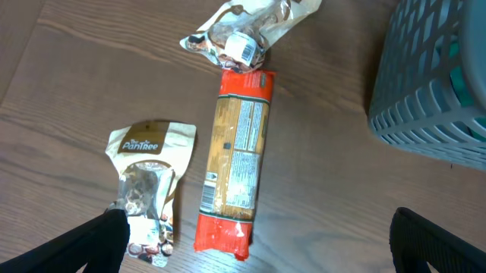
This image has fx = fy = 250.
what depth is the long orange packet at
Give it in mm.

Around 360 mm.

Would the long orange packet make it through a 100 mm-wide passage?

Yes.

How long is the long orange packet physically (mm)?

264 mm or so.

